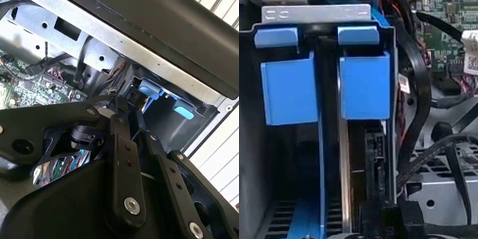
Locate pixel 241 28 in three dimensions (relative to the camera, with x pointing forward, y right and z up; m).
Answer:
(0.172, -0.053, 0.041)

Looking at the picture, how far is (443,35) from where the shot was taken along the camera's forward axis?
0.30 m

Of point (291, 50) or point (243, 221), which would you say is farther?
point (243, 221)

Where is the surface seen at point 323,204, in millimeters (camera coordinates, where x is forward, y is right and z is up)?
(207, -18, -45)

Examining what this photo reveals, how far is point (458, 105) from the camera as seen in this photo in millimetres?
308

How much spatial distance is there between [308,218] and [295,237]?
0.03 metres

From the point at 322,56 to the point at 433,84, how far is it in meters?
0.16

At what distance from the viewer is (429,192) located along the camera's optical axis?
0.23 meters

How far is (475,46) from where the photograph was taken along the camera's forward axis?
184 mm

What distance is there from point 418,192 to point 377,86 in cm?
9.3

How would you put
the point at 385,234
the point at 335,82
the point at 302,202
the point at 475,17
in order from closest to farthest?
the point at 385,234
the point at 335,82
the point at 302,202
the point at 475,17

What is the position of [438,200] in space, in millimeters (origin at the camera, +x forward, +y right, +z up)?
(231, 47, -47)

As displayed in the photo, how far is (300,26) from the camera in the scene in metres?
0.16

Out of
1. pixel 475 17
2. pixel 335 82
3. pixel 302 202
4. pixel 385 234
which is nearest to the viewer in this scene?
pixel 385 234

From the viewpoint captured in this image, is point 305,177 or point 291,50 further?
point 305,177

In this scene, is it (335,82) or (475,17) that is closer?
(335,82)

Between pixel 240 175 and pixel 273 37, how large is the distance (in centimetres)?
6.8

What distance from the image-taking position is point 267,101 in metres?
0.16

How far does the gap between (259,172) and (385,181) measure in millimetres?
86

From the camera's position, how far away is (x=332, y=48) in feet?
0.55

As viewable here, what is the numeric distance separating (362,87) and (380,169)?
38 mm

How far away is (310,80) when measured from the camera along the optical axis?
0.16m

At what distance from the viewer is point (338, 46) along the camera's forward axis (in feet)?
0.53
